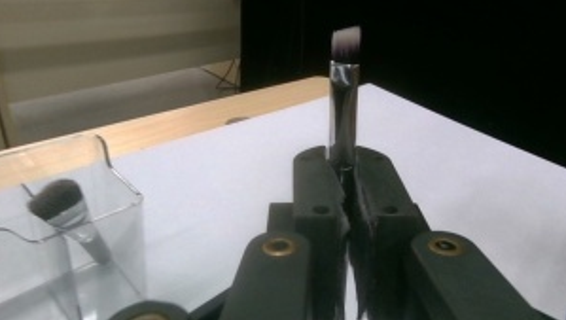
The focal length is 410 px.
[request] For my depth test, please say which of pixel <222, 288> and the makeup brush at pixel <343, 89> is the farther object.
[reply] It would be pixel <222, 288>.
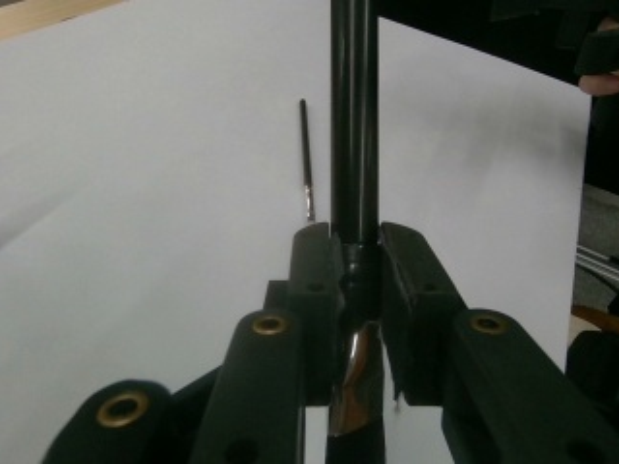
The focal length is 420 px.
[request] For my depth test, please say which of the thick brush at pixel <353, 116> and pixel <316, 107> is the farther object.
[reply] It would be pixel <316, 107>.
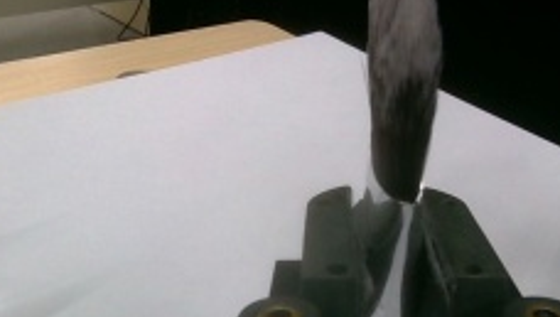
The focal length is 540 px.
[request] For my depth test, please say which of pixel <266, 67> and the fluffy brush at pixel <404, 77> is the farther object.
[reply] It would be pixel <266, 67>.
